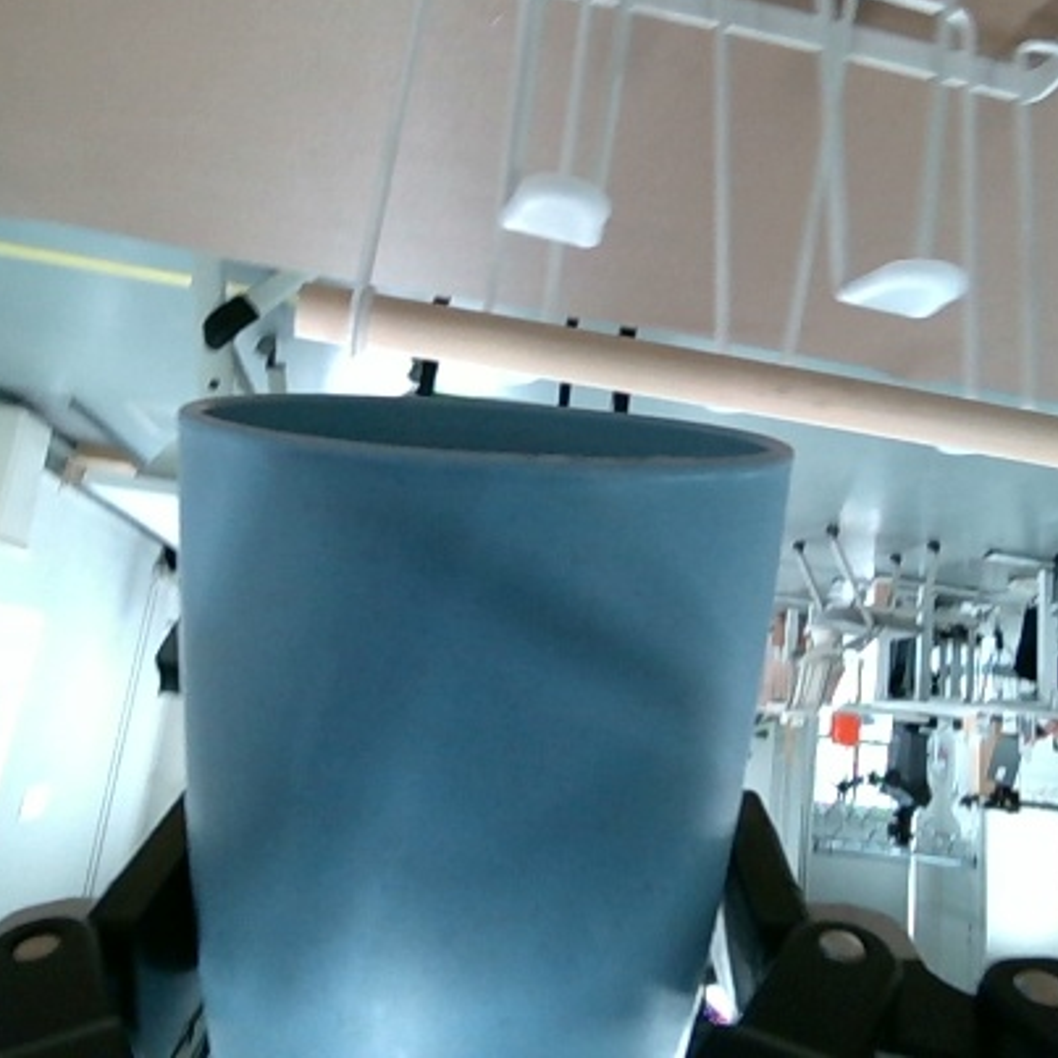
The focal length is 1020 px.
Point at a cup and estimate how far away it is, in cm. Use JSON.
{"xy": [476, 718], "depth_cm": 9.8}
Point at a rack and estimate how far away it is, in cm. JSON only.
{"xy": [841, 35], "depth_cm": 35.6}
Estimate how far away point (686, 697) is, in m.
0.106
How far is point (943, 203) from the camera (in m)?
0.468
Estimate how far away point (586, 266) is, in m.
0.592
